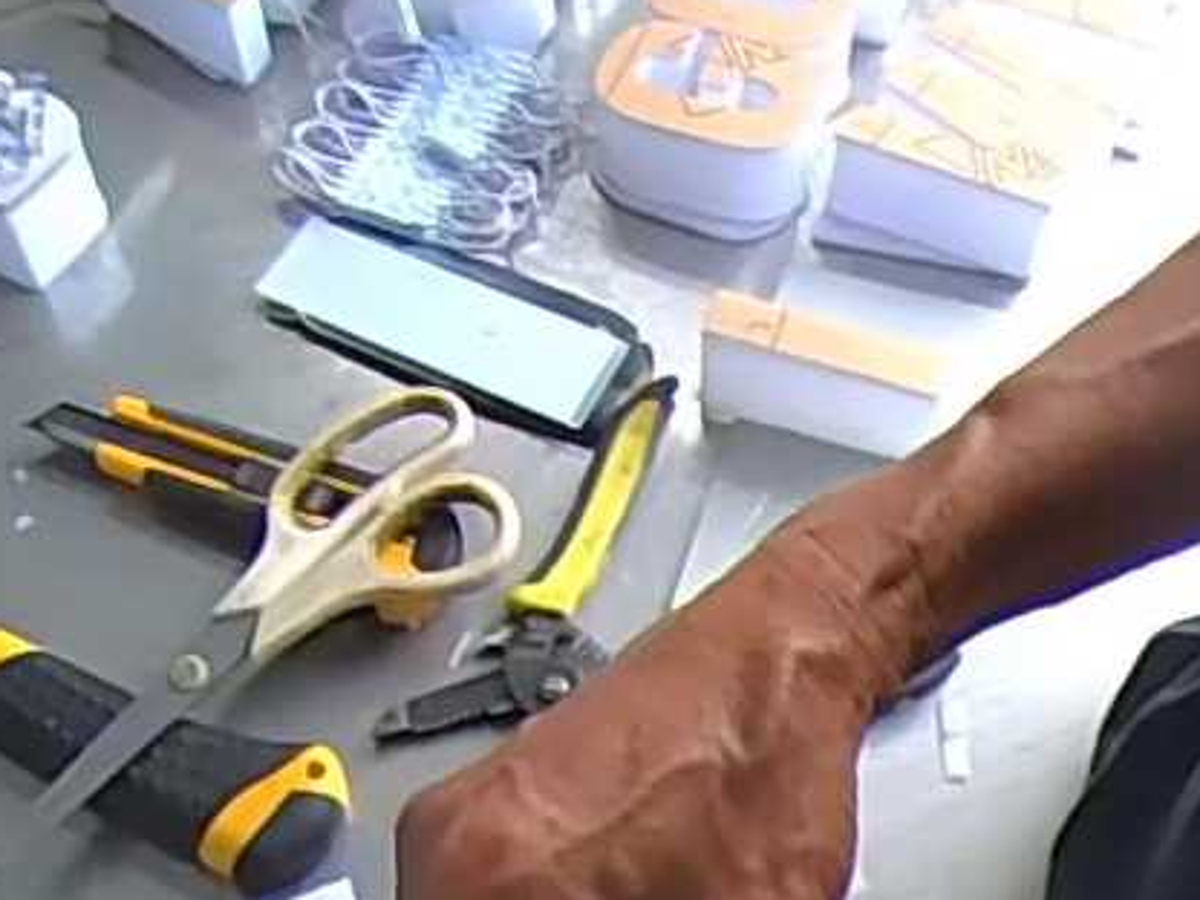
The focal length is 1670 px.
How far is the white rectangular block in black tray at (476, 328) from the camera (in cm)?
60.3
